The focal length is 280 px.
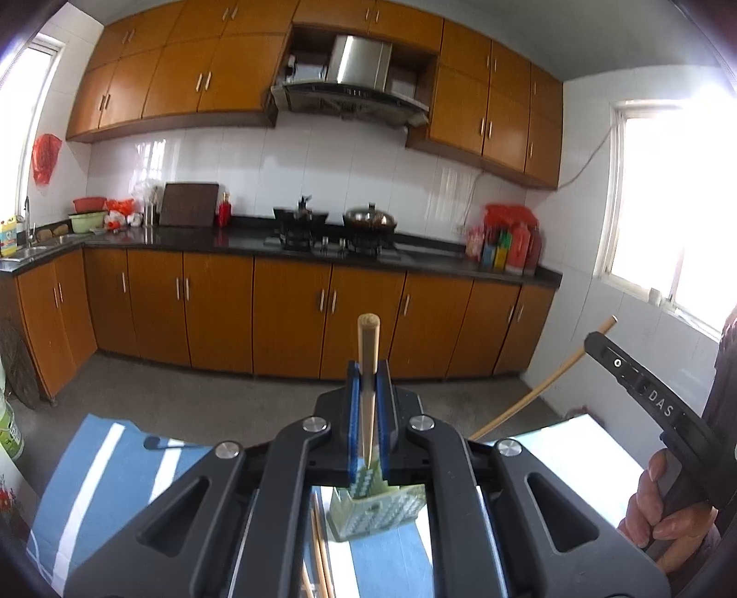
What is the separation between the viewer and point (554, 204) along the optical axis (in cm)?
170.5

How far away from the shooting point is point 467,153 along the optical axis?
4.933ft

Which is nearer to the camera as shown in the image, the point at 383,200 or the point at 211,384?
the point at 211,384

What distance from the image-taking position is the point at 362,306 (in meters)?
1.445

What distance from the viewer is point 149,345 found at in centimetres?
127.6

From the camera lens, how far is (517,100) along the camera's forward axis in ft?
4.475

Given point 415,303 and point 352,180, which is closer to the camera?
point 415,303

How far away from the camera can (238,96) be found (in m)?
1.101

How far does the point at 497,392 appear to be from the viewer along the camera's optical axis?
1736 mm

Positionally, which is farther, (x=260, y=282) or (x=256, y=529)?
(x=260, y=282)

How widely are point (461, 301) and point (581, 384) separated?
39.84 inches

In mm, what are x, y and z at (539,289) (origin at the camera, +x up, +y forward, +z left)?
(76, 1641, -1141)

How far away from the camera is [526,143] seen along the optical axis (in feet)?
4.881

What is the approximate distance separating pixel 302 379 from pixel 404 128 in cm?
176.8

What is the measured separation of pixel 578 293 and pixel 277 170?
213.6 centimetres

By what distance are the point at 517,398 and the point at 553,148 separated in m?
1.837

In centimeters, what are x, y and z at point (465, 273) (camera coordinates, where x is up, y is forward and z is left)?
(15.0, 150.0, -54.2)
